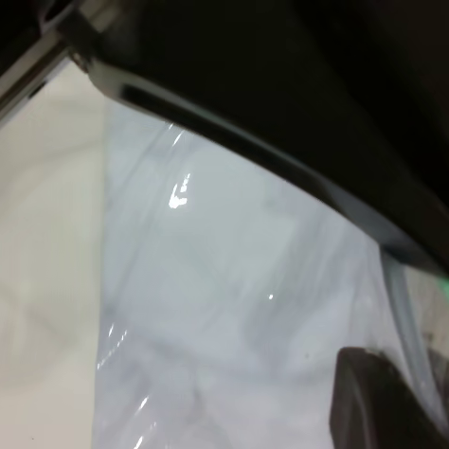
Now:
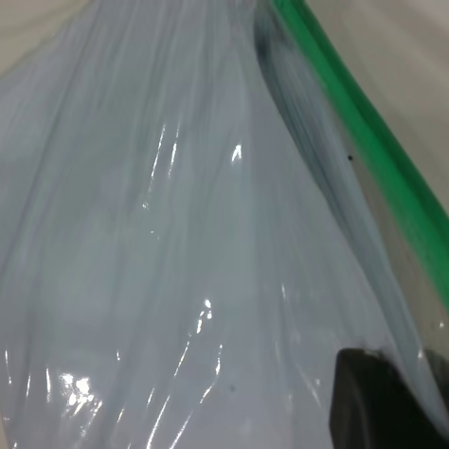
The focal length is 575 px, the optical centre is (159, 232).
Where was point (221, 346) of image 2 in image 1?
hidden
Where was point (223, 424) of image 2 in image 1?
out of view
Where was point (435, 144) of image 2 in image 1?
out of view
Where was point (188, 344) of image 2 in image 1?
hidden
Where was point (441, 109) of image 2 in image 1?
out of view
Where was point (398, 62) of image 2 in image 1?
out of view
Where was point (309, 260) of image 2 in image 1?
out of view
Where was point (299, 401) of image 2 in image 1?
out of view
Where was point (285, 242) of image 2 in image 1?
out of view
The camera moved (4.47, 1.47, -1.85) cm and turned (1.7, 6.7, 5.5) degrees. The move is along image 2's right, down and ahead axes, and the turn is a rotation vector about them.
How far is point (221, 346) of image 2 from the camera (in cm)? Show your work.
In image 1: hidden, so can't triangulate
Estimated depth: about 23.6 cm
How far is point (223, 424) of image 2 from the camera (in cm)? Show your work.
In image 1: out of view, so can't triangulate
Estimated depth: about 22.7 cm
